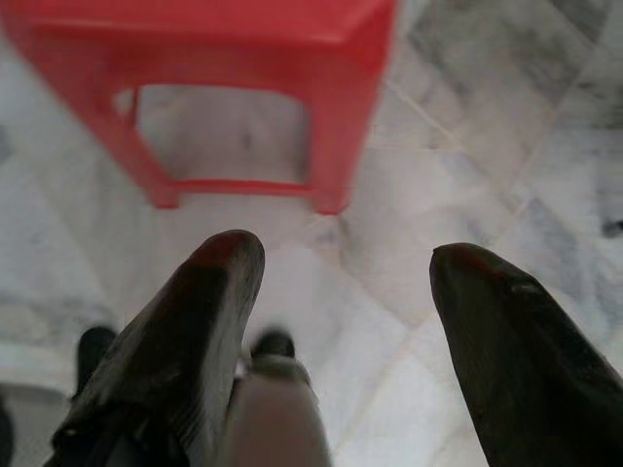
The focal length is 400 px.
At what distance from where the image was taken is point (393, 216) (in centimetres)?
67.8

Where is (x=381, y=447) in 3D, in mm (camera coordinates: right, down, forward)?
(125, 356, 632)

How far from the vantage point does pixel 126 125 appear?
0.369m

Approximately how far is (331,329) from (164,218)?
0.335 m

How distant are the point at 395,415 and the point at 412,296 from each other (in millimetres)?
198

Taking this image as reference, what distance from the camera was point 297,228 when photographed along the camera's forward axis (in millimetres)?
664

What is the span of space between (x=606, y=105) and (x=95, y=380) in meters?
1.036

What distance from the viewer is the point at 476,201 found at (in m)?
0.693

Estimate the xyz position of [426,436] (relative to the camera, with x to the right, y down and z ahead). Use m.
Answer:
(0.202, 0.342, 0.638)

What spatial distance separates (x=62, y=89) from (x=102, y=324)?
0.454 metres

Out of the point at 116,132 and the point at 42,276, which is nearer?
the point at 116,132

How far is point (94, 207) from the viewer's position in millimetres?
650

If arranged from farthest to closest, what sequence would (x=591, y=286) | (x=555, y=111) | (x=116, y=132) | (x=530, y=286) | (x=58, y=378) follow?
(x=555, y=111) > (x=591, y=286) > (x=58, y=378) > (x=116, y=132) > (x=530, y=286)

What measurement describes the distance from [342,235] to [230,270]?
1.960ft

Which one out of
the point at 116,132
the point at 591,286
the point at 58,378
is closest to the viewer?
the point at 116,132

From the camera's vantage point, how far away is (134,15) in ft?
0.770

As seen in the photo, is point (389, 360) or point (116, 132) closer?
point (116, 132)

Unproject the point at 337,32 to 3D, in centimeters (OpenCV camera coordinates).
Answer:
(2.0, -12.2, 24.1)

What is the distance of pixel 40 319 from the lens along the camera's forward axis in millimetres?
625

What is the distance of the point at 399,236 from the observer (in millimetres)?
674

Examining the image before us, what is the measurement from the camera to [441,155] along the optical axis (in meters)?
0.700

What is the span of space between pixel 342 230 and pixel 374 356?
0.218 metres
